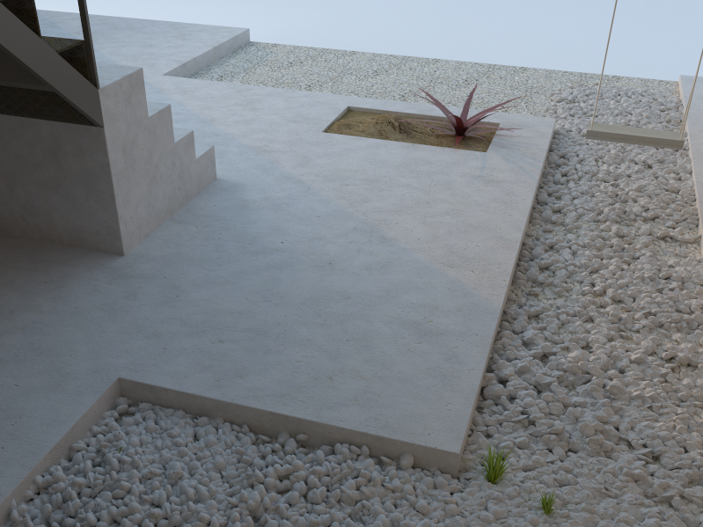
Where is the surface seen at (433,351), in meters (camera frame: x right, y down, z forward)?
(0.30, 0.32, 2.83)

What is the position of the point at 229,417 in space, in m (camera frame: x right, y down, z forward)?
(-0.41, 0.52, 2.58)

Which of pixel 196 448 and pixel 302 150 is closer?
pixel 196 448

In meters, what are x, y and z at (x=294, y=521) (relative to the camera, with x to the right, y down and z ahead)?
(-0.17, 0.74, 2.19)

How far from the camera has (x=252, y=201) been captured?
395 centimetres

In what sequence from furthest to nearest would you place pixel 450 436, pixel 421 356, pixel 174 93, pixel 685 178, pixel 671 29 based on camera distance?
pixel 671 29, pixel 174 93, pixel 685 178, pixel 421 356, pixel 450 436

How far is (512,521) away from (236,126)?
11.1 ft

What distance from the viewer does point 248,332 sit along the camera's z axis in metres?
2.92

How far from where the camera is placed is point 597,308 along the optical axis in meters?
3.33

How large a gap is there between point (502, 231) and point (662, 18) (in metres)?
9.29

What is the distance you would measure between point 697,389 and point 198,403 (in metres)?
1.80

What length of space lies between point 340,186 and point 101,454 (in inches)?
82.9

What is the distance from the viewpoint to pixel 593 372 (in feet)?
9.33

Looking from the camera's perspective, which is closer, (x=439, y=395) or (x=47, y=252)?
(x=439, y=395)

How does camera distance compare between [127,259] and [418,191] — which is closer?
[127,259]

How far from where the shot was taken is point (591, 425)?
255 cm

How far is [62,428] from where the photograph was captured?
7.92 ft

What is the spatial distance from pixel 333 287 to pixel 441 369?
0.69 meters

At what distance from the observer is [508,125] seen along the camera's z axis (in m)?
5.04

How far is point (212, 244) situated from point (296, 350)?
934mm

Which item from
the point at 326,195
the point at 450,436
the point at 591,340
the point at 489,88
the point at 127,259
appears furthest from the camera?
the point at 489,88

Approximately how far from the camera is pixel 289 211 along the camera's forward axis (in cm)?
386

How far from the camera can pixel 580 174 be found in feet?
15.0
